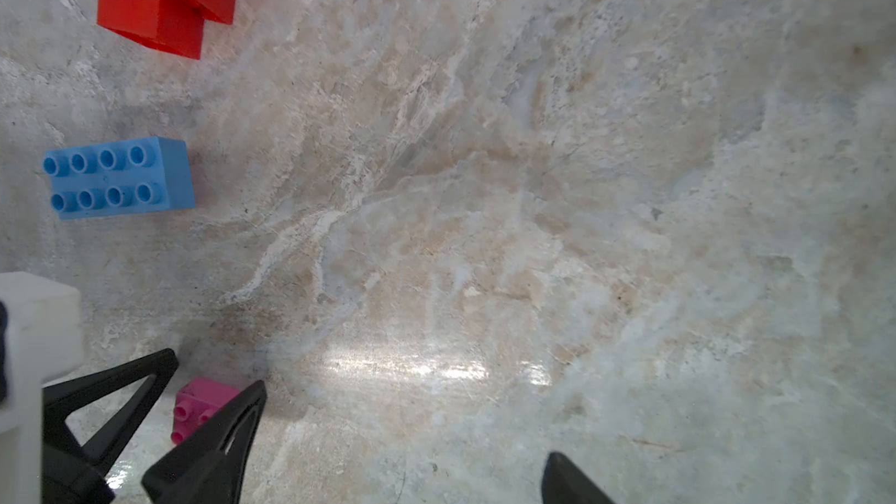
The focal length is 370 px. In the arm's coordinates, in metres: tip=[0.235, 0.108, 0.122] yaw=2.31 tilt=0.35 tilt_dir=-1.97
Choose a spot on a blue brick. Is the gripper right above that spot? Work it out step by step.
Blue brick: at (134, 175)
Going straight down, the gripper lands at: (426, 327)
Gap right in the image ~ -0.137 m
Gap up in the image ~ 0.074 m
Image right, in the arm's axes = (cos(yaw), sin(yaw)) = (cos(2.31), sin(2.31)) = (-0.674, 0.739)
Image up, in the arm's axes = (-sin(yaw), cos(yaw)) = (-0.739, -0.674)
Move = gap right * image right + gap up * image up = -0.137 * (-0.674, 0.739) + 0.074 * (-0.739, -0.674) = (0.038, -0.151) m
Target = tip + move = (0.235, 0.108) + (0.038, -0.151) = (0.273, -0.043) m
Distance to move = sqrt(0.038**2 + (-0.151)**2) = 0.156 m
Lined up (within 0.02 m)? 0.156 >= 0.02, so no
